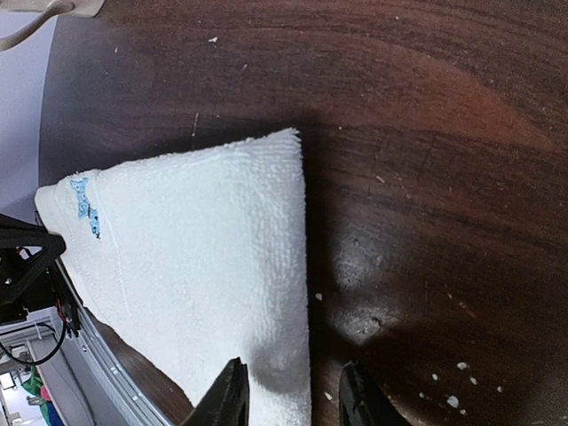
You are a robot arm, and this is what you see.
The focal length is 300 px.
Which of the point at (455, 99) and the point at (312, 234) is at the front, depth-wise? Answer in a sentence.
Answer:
That would be the point at (455, 99).
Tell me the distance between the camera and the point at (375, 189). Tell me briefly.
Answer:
8.6 centimeters or so.
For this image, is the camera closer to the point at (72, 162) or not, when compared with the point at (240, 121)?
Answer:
no
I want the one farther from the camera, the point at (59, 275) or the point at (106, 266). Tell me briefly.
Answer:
Probably the point at (59, 275).
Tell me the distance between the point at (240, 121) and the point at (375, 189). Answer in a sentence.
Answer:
My estimate is 5.9 centimeters.
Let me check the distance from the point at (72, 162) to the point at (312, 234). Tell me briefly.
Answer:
Roughly 29.2 centimeters in a straight line.
